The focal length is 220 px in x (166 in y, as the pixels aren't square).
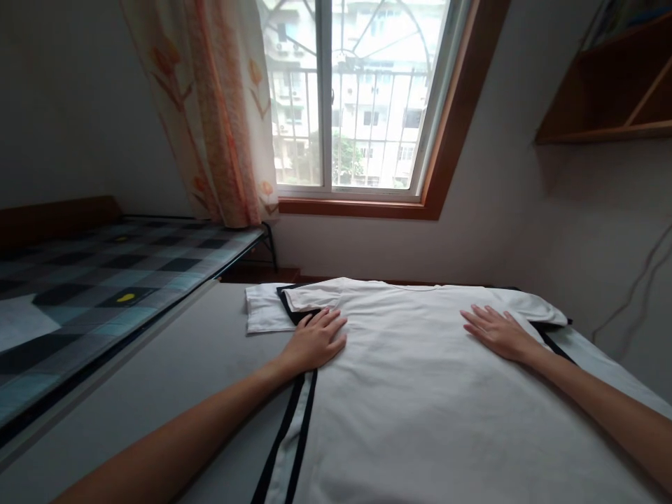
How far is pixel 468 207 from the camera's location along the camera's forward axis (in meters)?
1.088

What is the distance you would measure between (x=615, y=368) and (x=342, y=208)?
44.48 inches

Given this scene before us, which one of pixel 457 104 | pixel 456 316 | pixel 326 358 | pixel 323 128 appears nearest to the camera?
pixel 326 358

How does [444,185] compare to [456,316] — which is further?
[444,185]

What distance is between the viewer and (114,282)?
30.43 inches

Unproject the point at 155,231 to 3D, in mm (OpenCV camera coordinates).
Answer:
(-916, -142, 1219)

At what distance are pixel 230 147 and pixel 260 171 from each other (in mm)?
185

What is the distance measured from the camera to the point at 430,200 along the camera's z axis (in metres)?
1.114

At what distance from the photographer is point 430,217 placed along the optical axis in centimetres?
117.0

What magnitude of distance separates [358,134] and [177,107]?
6775mm

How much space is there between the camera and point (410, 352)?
14.95 inches

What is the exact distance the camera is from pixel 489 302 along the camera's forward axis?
1.618 feet

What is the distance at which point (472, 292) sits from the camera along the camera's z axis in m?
0.537

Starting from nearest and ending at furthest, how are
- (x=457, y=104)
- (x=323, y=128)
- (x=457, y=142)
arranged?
(x=457, y=104), (x=457, y=142), (x=323, y=128)

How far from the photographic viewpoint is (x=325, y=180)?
1.218 meters

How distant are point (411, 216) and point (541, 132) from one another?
2.208ft

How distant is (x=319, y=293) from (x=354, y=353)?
0.632ft

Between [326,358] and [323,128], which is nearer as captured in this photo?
[326,358]

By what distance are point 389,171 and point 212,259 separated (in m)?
6.510

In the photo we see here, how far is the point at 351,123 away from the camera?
6.423 metres

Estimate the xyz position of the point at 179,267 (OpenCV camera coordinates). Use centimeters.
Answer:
(-56.9, 7.5, 87.0)

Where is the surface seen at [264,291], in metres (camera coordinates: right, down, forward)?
(-0.173, 0.131, 0.565)

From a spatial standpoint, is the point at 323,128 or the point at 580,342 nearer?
the point at 580,342
